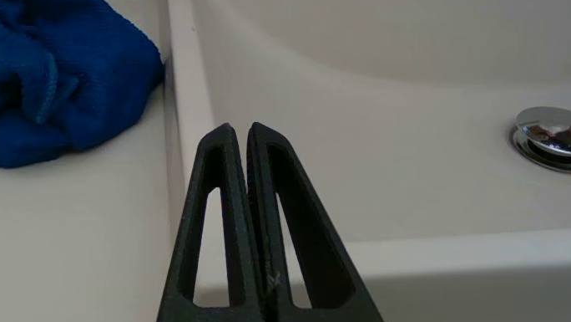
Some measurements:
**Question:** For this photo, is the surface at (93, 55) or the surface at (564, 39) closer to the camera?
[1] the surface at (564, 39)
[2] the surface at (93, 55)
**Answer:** [2] the surface at (93, 55)

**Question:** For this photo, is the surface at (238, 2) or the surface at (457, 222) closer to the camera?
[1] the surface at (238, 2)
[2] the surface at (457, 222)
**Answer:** [2] the surface at (457, 222)

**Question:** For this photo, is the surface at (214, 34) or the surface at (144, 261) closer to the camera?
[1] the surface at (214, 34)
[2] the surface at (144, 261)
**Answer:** [2] the surface at (144, 261)

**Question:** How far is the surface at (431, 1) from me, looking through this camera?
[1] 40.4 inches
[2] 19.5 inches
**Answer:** [2] 19.5 inches

